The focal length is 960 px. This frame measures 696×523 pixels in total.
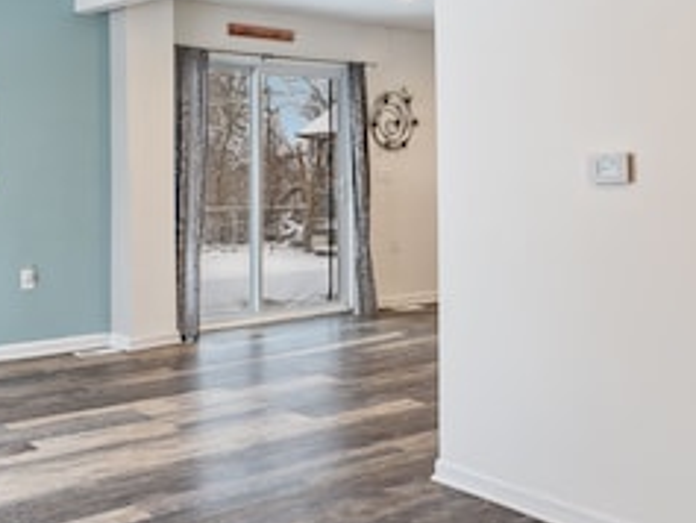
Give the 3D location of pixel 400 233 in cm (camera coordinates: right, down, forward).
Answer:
(45, -25, 825)

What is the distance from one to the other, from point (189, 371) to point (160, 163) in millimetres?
1464

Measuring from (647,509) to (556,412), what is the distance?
40 cm

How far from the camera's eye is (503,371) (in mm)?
3299

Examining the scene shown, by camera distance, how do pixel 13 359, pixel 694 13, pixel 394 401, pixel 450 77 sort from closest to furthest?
1. pixel 694 13
2. pixel 450 77
3. pixel 394 401
4. pixel 13 359

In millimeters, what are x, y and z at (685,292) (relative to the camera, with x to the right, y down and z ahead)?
(958, 82, 2757)

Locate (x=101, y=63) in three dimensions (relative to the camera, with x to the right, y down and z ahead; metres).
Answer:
(-1.60, -1.29, 6.13)

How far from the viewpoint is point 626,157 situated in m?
2.85

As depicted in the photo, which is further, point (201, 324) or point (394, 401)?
point (201, 324)

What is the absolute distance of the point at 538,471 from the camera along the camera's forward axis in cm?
321

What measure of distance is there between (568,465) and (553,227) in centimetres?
76

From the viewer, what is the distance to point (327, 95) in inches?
307

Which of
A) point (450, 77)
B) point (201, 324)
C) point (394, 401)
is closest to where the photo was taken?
point (450, 77)

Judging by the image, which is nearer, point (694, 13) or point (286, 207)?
point (694, 13)

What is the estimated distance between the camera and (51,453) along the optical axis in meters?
3.95

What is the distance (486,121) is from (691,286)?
0.91 meters

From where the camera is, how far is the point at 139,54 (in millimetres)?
6078

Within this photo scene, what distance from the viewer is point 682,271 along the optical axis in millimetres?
2758

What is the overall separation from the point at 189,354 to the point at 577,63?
3763 millimetres

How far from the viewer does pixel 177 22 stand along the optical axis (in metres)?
6.64

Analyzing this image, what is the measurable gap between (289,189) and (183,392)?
2.88m

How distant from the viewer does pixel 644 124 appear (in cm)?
280

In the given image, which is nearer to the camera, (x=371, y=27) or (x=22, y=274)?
(x=22, y=274)
